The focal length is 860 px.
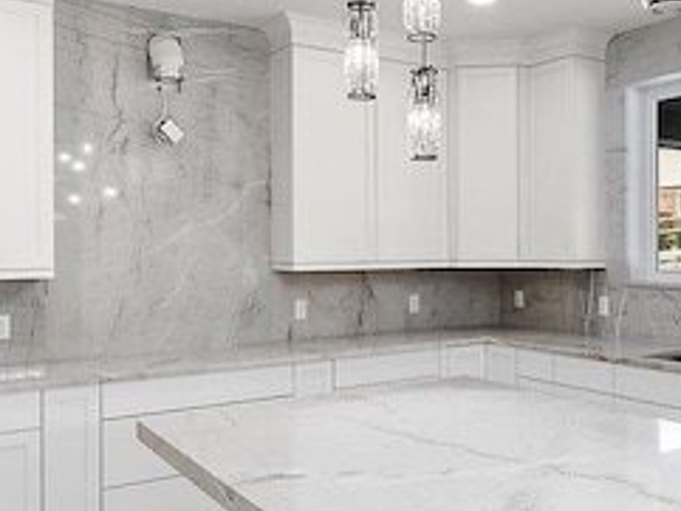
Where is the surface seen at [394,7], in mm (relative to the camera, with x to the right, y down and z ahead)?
(267, -1165, 4061)

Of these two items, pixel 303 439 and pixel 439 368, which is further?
pixel 439 368

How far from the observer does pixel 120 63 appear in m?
4.23

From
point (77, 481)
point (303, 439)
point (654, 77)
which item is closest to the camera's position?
point (303, 439)

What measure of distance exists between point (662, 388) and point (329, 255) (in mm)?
1778

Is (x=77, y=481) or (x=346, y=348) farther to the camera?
(x=346, y=348)

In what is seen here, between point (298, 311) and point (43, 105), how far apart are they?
1624mm

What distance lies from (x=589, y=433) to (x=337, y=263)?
2469 mm

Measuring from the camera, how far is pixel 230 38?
4495 millimetres

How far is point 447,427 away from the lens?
7.33 feet

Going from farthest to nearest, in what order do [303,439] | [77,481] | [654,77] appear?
[654,77] → [77,481] → [303,439]

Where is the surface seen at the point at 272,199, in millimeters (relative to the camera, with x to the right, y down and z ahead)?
(-326, -291, 4565)

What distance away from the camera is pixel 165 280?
4321 mm

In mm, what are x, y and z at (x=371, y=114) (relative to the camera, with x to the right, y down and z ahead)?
(180, -736, 4530)

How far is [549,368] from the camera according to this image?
416 cm

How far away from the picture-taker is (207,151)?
4428mm

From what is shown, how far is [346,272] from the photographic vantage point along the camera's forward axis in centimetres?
482

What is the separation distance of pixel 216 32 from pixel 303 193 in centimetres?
92

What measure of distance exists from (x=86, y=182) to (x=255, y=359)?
1133 millimetres

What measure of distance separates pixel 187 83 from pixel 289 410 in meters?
2.32

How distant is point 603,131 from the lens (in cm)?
453

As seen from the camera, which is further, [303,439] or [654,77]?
[654,77]

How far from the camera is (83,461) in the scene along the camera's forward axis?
3.59 m
